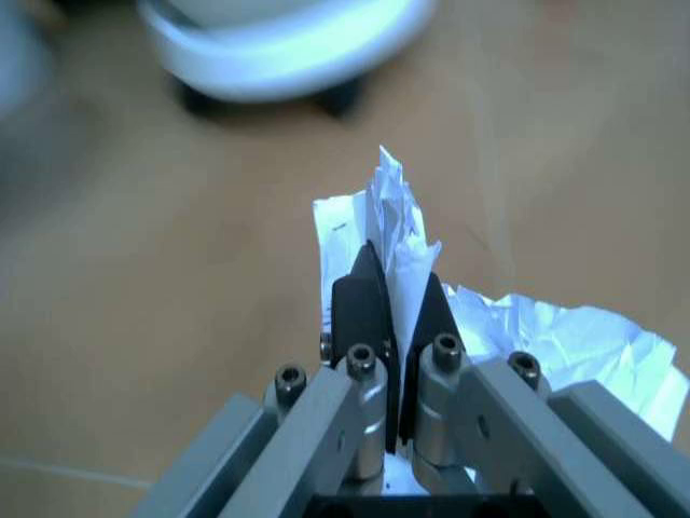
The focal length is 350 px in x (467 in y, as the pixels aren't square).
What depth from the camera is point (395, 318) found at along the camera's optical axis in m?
0.11

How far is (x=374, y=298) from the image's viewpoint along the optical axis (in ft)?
0.38

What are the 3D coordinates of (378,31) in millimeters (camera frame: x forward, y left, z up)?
(382, -40, 190)

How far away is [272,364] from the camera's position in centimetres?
33.6

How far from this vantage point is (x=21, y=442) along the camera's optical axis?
36.1cm

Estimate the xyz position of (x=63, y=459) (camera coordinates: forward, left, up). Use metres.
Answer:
(0.342, 0.277, -0.146)

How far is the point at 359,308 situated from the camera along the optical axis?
0.368ft

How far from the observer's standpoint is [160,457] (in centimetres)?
31.8

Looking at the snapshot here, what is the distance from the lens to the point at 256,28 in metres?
0.40

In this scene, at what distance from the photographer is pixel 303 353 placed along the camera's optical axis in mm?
333

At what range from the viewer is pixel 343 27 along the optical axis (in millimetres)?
375

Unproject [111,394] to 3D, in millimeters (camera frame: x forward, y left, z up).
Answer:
(361, 242, -103)
